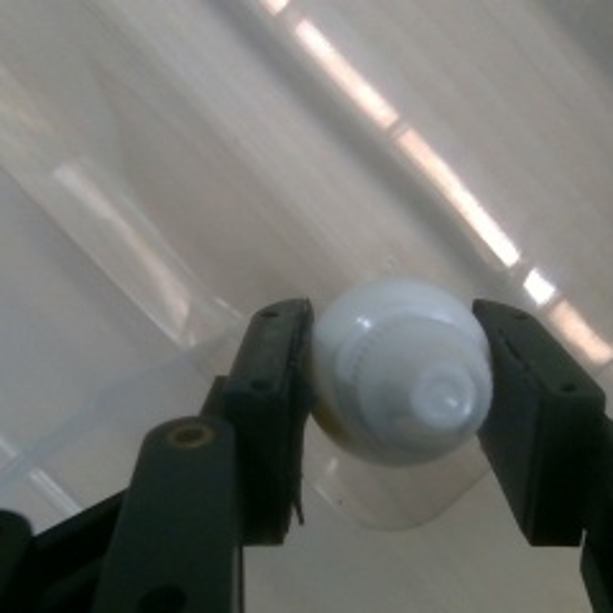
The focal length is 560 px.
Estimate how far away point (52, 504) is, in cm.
18.9
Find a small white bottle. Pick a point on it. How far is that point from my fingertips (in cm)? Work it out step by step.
Where the fingertips would meet: pixel (380, 338), depth ~ 11.2 cm
Small white bottle: pixel (402, 371), depth ~ 8.0 cm
Forward = object depth - fingertip depth = 8.0 - 11.2 = -3.2 cm
Right of the fingertips ~ 0.1 cm
Down from the fingertips ~ 0.3 cm
Distance = sqrt(forward**2 + right**2 + down**2) = sqrt((-3.2)**2 + 0.1**2 + 0.3**2) = 3.2 cm
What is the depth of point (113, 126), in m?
0.179
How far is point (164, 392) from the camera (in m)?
0.185
